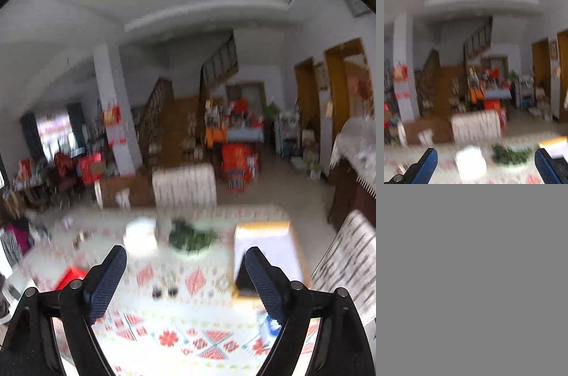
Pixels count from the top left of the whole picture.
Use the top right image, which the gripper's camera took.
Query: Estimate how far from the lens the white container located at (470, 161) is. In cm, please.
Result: 57.6
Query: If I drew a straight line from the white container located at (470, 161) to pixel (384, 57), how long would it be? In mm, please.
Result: 6078
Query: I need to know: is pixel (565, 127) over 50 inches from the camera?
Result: Yes
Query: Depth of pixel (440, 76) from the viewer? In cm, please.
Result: 424.3
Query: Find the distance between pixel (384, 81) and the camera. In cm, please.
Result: 494.1
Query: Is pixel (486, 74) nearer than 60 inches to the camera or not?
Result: No
